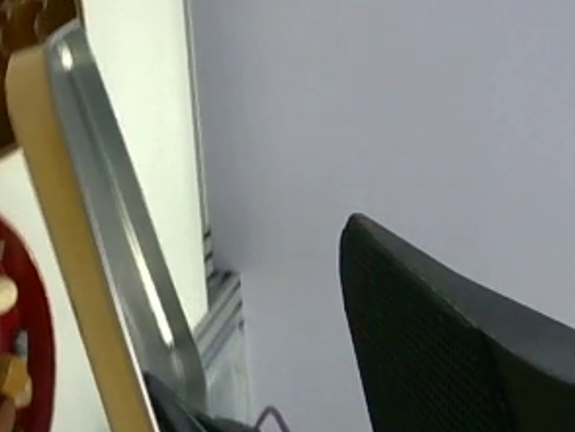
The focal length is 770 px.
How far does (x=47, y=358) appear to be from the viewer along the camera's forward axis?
578 mm

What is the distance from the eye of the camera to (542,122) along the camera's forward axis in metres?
0.879

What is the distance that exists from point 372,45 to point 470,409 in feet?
2.747

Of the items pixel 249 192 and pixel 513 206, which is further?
pixel 249 192

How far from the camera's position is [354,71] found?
91.2cm

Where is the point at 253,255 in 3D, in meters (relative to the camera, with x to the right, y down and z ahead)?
(-0.048, 0.051, 1.052)

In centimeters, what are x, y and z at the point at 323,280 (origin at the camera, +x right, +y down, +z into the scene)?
(4.4, 8.2, 103.8)

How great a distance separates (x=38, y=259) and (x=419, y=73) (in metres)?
0.500

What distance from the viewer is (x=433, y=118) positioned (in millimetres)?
910

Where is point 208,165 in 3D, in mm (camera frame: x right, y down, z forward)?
(-105, -67, 1010)

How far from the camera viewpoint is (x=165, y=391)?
11.30 inches

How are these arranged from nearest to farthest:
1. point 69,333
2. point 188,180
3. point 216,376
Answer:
point 69,333 → point 188,180 → point 216,376

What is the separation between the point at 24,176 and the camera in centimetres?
56.1

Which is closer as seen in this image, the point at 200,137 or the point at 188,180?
the point at 188,180

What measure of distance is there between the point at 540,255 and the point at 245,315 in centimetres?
39.1

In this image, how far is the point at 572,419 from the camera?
69mm

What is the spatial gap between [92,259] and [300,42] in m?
0.744

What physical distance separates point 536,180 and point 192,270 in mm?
399

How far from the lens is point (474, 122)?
0.899 metres

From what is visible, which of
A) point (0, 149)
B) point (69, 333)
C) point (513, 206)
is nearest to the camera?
point (0, 149)

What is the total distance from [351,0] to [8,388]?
57.2cm

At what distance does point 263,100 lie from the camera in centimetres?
95.8

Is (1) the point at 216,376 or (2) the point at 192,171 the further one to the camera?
(1) the point at 216,376
